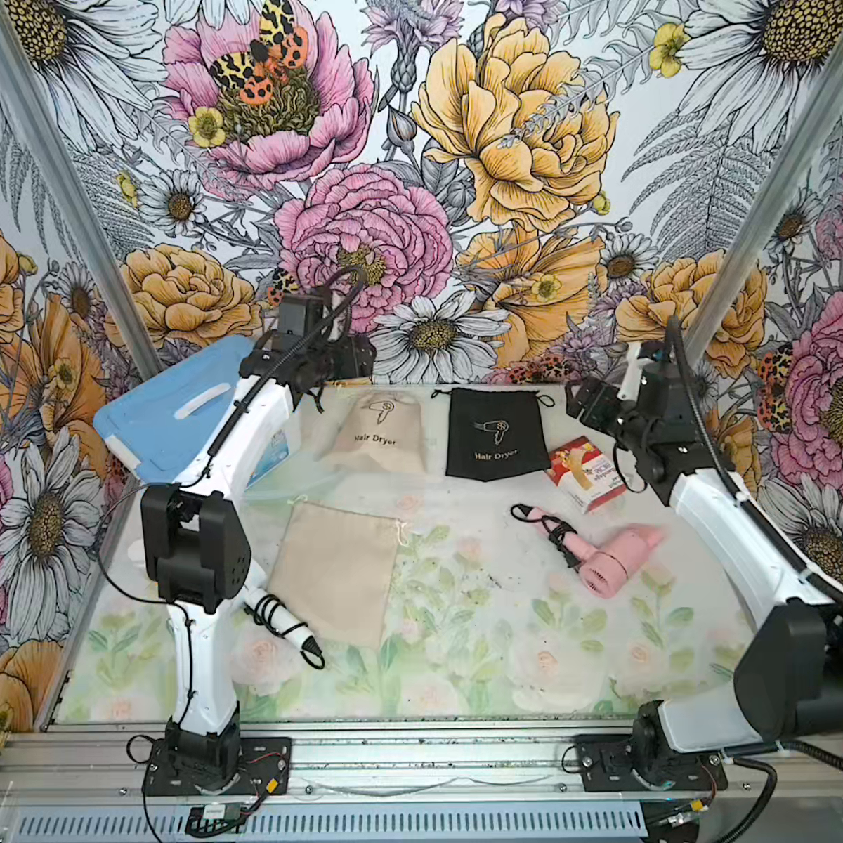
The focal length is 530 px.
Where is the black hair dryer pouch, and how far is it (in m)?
(497, 431), 1.156 m
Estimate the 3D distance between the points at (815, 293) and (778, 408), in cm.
19.6
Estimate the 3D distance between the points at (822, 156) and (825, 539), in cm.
60.2
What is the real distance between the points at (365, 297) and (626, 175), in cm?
52.0
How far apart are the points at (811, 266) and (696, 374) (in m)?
0.355
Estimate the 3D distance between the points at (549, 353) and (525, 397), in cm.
11.3
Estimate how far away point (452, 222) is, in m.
0.982
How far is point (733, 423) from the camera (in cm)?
105.8
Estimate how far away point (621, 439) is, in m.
0.726
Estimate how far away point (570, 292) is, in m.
1.098
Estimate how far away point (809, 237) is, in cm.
86.4
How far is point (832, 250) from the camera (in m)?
0.820
